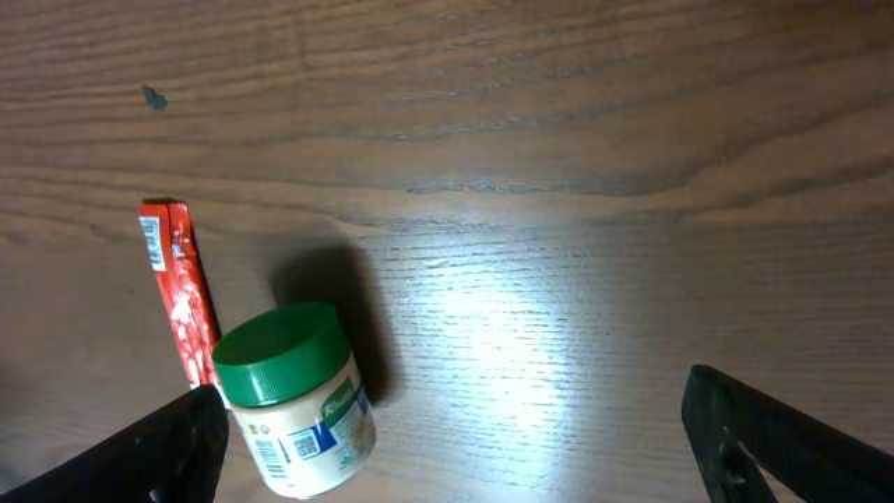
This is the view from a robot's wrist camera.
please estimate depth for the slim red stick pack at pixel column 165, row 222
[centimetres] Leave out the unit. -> 26.6
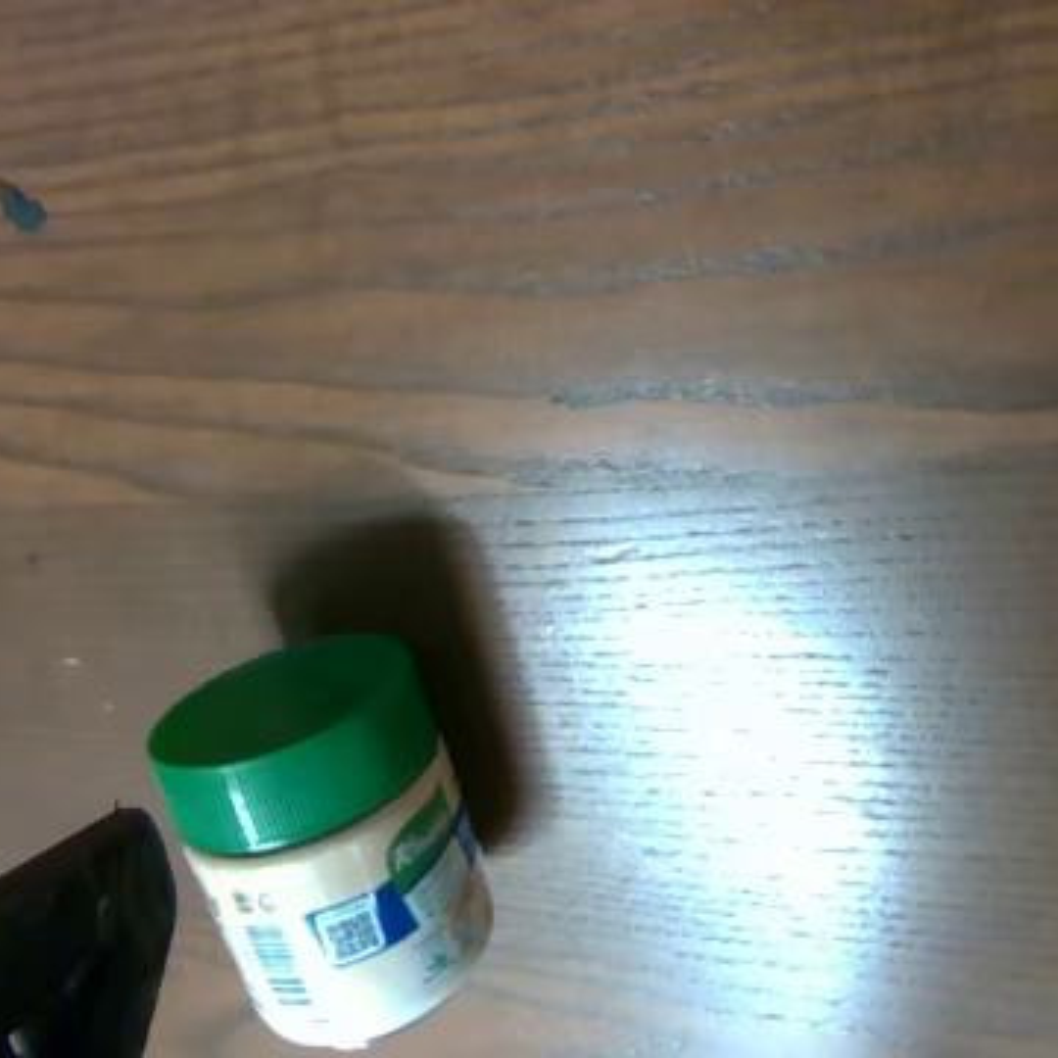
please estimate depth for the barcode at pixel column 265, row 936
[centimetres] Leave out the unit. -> 21.7
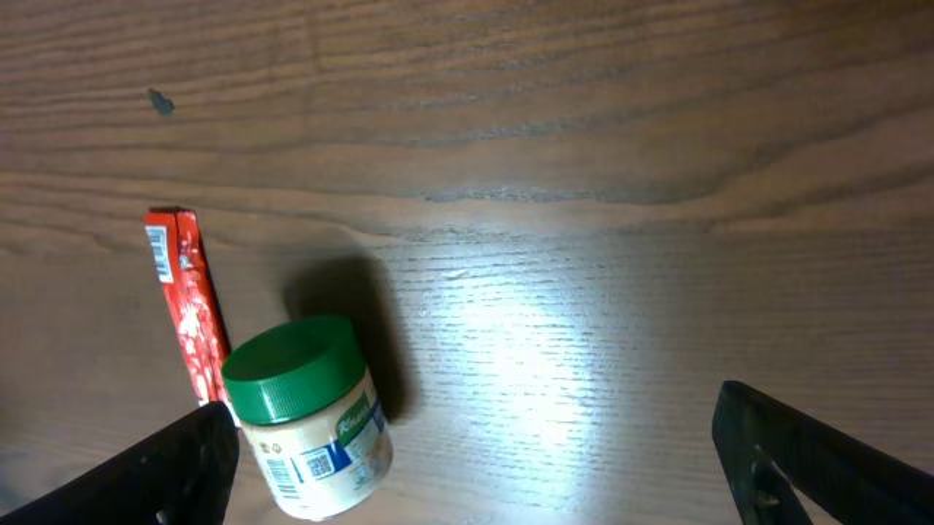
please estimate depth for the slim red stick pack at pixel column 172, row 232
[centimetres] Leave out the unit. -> 26.6
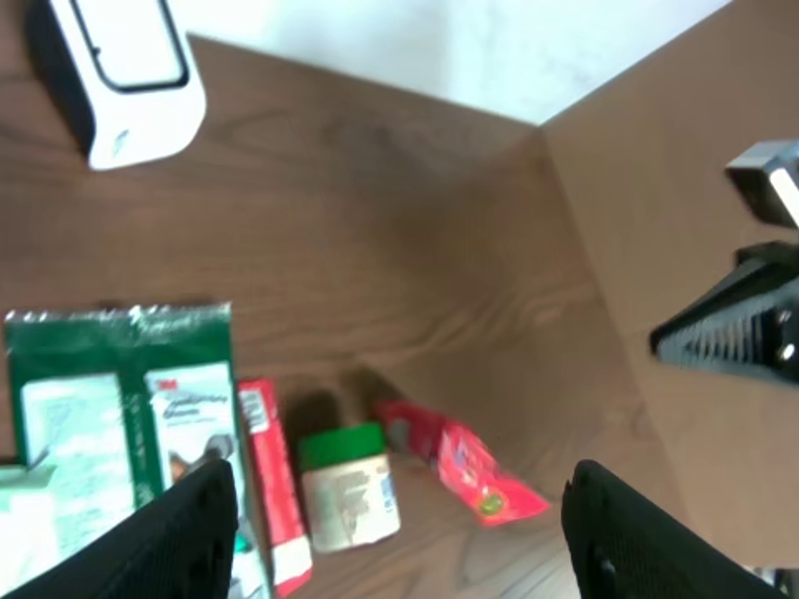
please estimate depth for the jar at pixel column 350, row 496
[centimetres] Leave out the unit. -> 38.4
